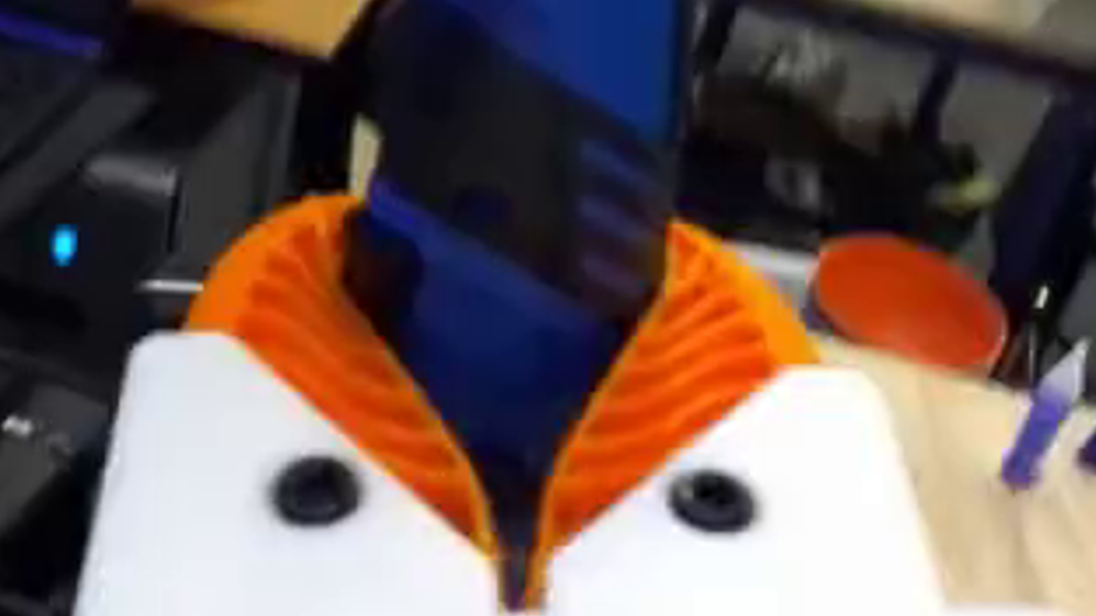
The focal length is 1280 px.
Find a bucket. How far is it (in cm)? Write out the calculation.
Position in the image: (908, 299)
Opposite edges: (814, 269), (1007, 333)
Apparent span = √((1007 − 814)² + (333 − 269)²) = 203 px
Physical span ≈ 15.1 cm
Distance from the camera = focal length × physical span / apparent span = 1280 × 15.1 / 203 = 95.2 cm
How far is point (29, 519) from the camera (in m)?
0.330
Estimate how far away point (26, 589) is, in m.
0.327
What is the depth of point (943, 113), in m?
2.913
